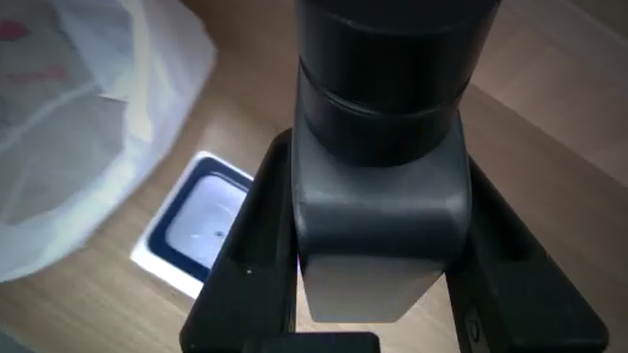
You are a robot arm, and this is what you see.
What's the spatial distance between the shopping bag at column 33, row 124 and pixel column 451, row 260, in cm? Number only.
44
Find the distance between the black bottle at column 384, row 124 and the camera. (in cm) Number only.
7
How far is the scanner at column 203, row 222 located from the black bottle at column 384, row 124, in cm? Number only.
30
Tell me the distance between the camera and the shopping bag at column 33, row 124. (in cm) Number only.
40
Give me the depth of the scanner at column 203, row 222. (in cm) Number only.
34
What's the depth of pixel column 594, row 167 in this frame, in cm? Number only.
49
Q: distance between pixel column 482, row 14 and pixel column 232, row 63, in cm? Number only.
43
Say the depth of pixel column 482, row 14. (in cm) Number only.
5
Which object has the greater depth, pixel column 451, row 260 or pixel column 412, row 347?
pixel column 412, row 347
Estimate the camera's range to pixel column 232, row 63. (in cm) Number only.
45
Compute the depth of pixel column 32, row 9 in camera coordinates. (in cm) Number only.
42
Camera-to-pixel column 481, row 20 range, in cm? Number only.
6
